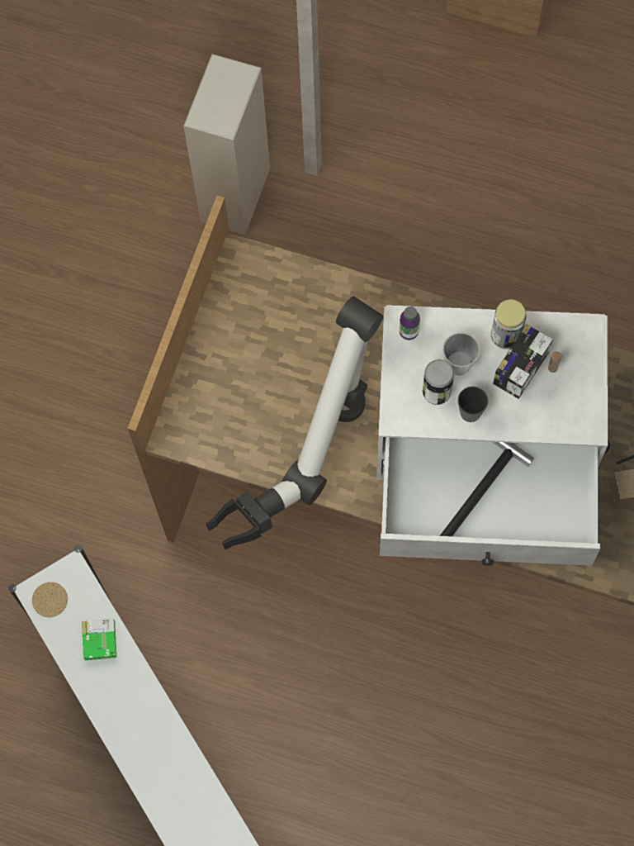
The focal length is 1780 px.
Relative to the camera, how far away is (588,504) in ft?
13.499

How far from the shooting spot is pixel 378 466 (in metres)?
4.236

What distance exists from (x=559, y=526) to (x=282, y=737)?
4.046 ft

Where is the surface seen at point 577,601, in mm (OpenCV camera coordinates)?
(739, 505, 5058)

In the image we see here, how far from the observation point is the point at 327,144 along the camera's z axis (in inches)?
218.41

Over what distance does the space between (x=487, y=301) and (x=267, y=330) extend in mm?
1106

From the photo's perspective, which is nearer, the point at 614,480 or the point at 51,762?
the point at 614,480

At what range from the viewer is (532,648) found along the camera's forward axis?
5014 millimetres

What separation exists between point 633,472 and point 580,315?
1.368 ft

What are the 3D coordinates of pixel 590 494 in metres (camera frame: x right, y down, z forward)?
(0.626, 0.163, 4.076)

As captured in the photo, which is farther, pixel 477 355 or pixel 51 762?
pixel 51 762

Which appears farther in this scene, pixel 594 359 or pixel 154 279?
pixel 154 279

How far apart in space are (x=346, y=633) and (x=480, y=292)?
112.1 cm

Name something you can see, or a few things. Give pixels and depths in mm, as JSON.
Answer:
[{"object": "can", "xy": [437, 382], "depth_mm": 3934}, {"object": "cup", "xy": [472, 403], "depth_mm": 4041}]

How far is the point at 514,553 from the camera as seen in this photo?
13.166 ft

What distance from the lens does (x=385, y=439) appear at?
4.063 metres

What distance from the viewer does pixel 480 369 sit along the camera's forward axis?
407.2 cm

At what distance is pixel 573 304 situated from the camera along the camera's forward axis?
5.358m
